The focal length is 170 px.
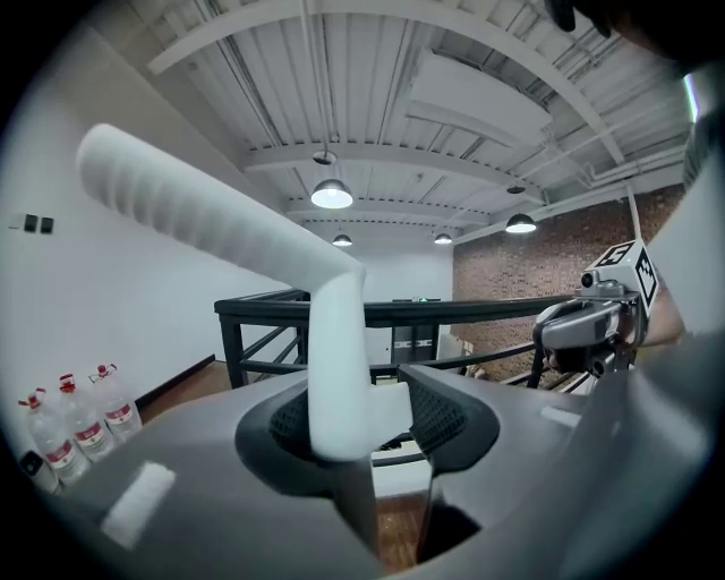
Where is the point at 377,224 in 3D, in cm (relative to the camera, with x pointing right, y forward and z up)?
(52.6, 544.3, 200.9)

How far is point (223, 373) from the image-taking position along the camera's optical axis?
1.486 m

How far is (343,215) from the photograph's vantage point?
4.842 metres

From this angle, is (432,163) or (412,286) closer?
(432,163)

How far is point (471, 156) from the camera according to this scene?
201.0 cm

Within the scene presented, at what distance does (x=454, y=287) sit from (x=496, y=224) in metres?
2.796

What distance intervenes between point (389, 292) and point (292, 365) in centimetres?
523.5

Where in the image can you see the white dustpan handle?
(228,221)

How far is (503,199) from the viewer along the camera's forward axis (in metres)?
3.146

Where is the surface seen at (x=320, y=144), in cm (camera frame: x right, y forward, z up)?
(-59.1, 198.1, 200.4)

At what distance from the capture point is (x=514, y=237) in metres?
3.355

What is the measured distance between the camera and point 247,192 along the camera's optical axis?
2.189 m

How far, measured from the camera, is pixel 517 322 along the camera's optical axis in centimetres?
330.3

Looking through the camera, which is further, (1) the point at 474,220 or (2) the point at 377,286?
(2) the point at 377,286

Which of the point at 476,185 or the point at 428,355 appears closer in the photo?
the point at 476,185

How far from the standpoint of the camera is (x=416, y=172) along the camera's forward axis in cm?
271.3

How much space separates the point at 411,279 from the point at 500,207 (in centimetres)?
344.0

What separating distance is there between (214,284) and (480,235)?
6236mm
